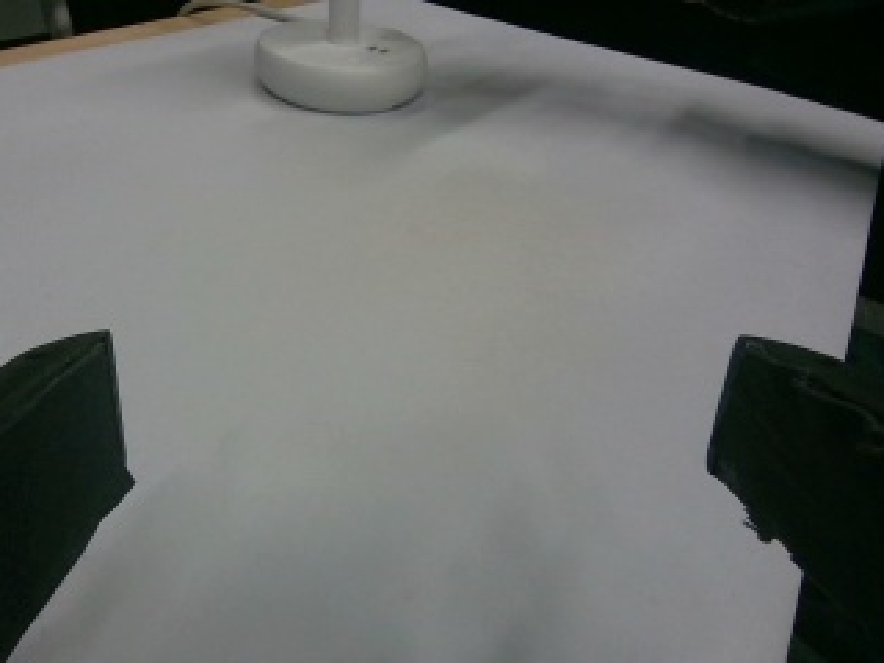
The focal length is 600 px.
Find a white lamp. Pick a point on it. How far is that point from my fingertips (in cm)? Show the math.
Where the fingertips would meet: at (410, 371), depth ≈ 11.4 cm
White lamp: at (341, 64), depth ≈ 37.5 cm
Ahead = object depth − fingertip depth = 37.5 − 11.4 = 26.1 cm
Right of the fingertips ≈ -2.1 cm
Down from the fingertips ≈ -17.5 cm
Total distance = √(ahead² + right² + down²) = √(26.1² + (-2.1)² + (-17.5)²) = 31.5 cm
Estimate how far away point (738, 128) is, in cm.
42.6
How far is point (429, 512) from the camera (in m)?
0.173
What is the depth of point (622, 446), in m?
0.197
